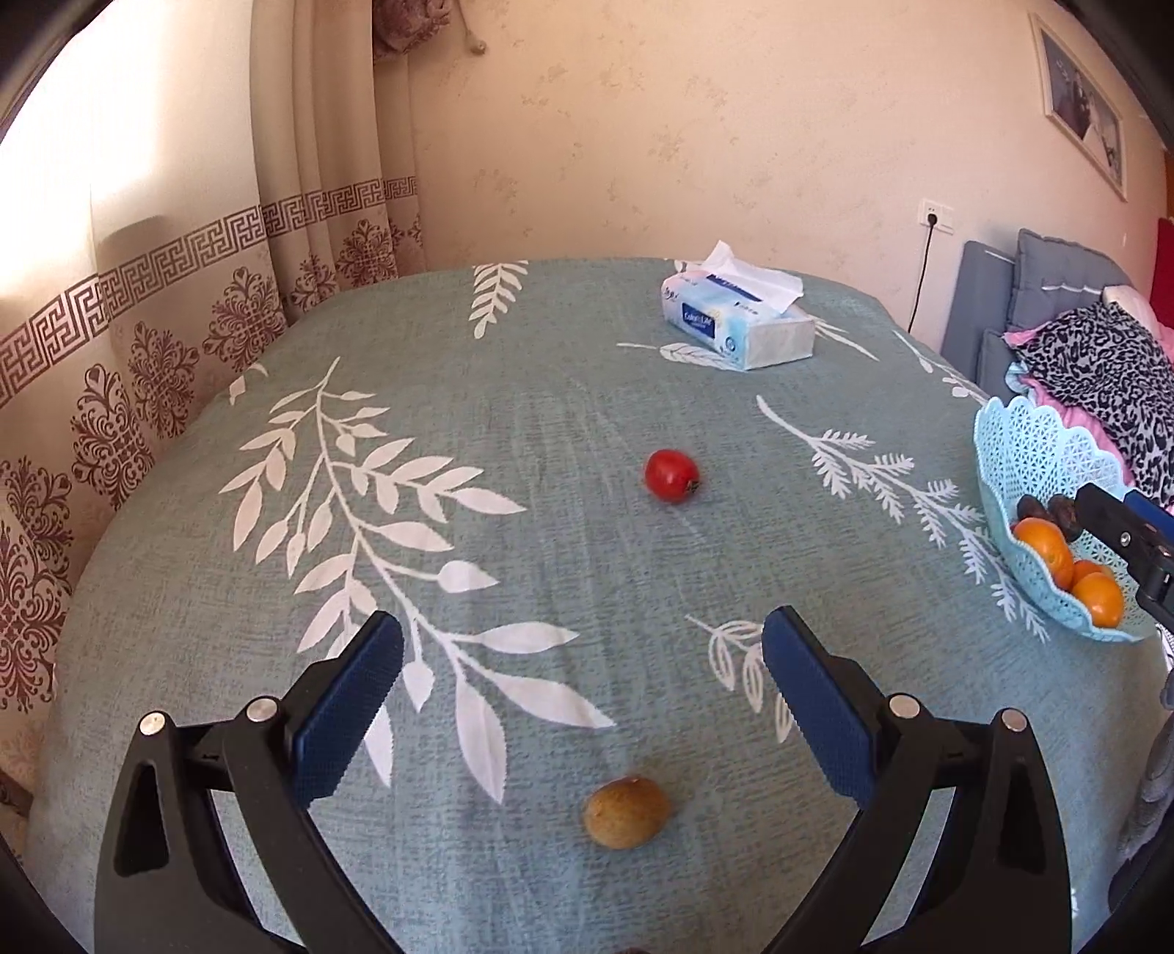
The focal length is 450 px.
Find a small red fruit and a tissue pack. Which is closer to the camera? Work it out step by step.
Small red fruit: pixel (670, 472), depth ~ 23.1 cm
Tissue pack: pixel (706, 306), depth ~ 35.9 cm
Compare the depths: 23.1 < 35.9
Answer: small red fruit
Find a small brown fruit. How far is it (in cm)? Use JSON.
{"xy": [629, 809], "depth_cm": 11.1}
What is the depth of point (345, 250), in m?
0.637
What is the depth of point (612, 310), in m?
0.435
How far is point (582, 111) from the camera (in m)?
0.810
